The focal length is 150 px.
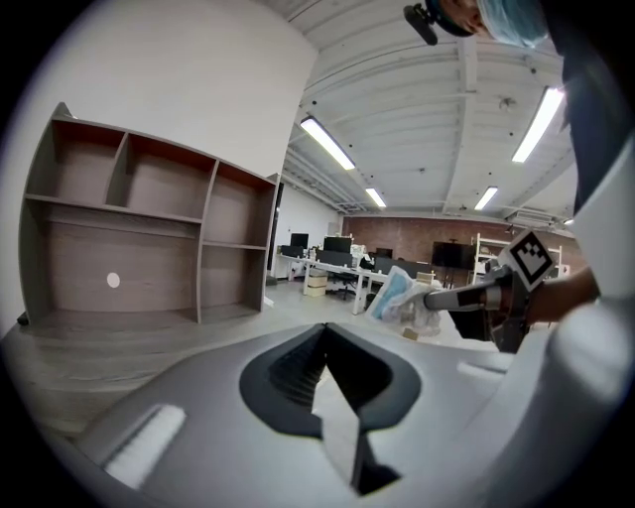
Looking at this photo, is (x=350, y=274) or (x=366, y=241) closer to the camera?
(x=350, y=274)

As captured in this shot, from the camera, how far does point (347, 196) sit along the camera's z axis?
4.321 meters

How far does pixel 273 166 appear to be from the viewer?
689 mm

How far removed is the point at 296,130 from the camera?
6.174 ft

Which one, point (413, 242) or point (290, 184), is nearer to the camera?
point (290, 184)

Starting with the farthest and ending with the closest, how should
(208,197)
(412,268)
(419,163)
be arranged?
(419,163) → (412,268) → (208,197)

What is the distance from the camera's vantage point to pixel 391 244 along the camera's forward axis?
4.580 meters

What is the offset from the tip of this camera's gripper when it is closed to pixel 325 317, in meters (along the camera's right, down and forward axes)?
(0.086, 0.931, 2.045)

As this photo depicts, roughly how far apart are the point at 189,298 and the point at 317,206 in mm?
4551

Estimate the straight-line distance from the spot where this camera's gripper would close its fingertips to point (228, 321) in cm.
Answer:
51.5

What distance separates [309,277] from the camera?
10.006 feet

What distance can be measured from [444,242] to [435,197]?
1.361 meters

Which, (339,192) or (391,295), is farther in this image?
(339,192)

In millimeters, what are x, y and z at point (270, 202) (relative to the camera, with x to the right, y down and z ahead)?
(-207, -208, 595)

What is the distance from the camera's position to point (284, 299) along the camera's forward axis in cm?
263.5

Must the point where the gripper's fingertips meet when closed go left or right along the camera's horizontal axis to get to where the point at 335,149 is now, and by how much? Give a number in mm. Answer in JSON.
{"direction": "right", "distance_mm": 216}

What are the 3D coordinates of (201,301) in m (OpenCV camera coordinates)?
(-0.477, 0.199, 0.499)

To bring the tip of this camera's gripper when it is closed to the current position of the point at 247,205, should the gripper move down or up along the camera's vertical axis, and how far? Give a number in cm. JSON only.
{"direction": "up", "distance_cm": 26.2}

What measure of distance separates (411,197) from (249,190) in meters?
4.398

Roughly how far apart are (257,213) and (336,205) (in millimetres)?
4583

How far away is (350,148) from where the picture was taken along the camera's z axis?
230.8 centimetres

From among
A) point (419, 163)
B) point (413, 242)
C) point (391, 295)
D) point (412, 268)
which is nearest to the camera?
point (391, 295)

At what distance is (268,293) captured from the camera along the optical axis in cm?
283.3

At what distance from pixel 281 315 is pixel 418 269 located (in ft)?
6.558

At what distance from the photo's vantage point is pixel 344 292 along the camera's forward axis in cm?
323.2

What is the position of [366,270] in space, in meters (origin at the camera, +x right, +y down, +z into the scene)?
(0.766, 0.299, 2.369)

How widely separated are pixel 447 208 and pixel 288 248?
4747mm
